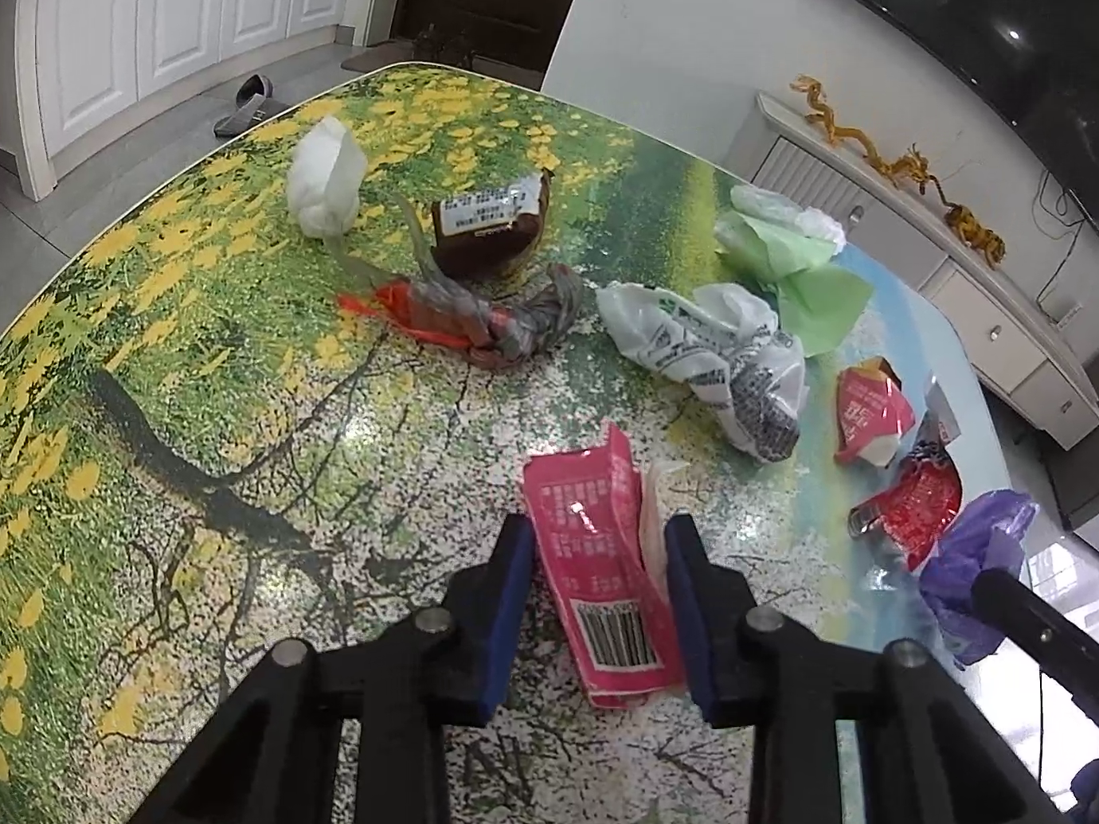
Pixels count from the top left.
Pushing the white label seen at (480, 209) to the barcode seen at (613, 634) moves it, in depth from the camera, closer
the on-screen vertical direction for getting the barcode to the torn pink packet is up
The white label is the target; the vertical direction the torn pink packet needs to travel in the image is up.
